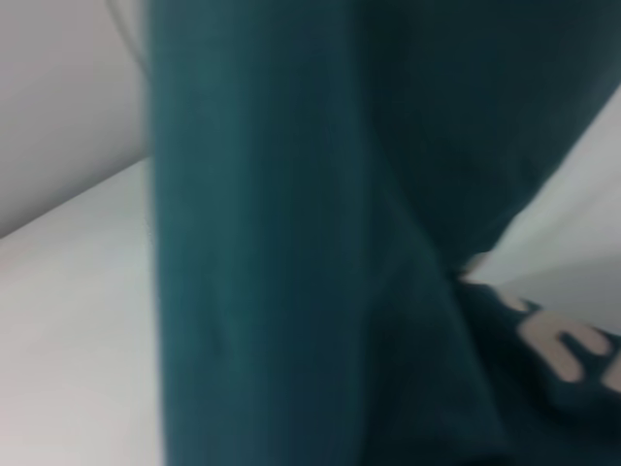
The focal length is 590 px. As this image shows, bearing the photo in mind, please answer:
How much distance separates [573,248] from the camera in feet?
1.065

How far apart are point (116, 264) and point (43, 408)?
14.3 centimetres

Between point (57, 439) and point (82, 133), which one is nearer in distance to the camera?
point (57, 439)

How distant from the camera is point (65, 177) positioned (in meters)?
0.631

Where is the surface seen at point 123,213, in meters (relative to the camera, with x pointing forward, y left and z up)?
(0.558, 0.182, 0.022)

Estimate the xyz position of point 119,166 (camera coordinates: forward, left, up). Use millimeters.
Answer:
(656, 218, 77)

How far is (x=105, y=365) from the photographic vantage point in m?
0.382

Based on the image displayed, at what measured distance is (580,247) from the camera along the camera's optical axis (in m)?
0.324

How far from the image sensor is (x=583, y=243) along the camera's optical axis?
325mm

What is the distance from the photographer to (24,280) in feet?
1.690

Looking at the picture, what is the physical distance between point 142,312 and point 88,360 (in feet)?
0.154

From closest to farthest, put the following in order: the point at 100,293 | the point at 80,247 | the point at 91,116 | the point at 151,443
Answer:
the point at 151,443 < the point at 100,293 < the point at 80,247 < the point at 91,116

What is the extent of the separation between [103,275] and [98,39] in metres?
0.261

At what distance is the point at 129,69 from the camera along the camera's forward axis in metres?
0.622

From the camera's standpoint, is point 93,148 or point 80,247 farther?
point 93,148

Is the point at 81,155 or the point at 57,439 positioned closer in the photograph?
the point at 57,439

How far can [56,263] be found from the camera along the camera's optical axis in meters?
0.520

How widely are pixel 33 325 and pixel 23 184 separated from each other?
0.222 metres

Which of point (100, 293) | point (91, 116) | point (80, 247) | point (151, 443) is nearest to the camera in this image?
point (151, 443)

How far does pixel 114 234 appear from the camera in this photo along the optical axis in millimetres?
529

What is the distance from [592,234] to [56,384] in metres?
0.338

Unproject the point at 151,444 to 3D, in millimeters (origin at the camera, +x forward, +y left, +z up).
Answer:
(311, 86, -109)

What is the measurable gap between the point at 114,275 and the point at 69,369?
9.9 centimetres
